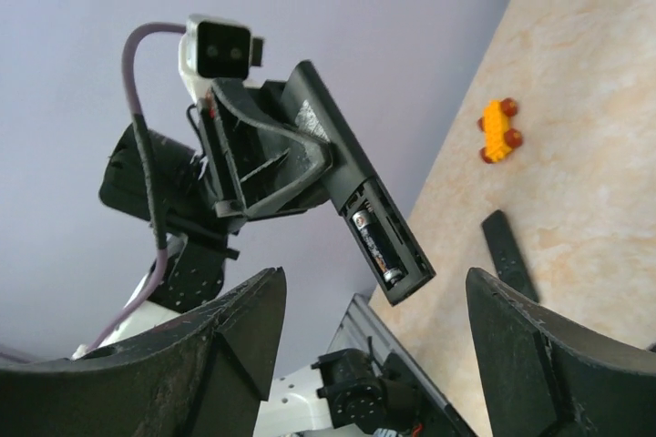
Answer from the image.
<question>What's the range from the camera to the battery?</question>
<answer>210 mm.</answer>
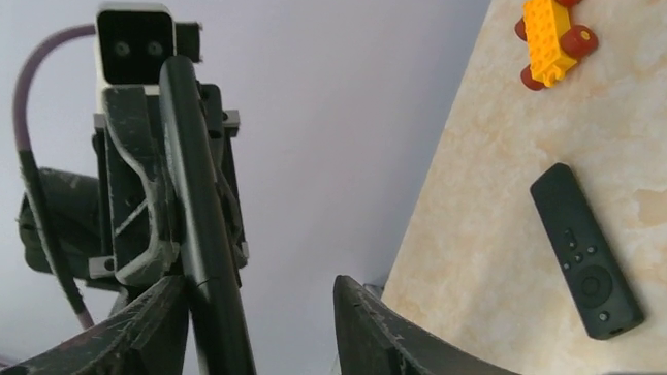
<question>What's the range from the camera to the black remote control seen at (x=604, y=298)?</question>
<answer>316 mm.</answer>
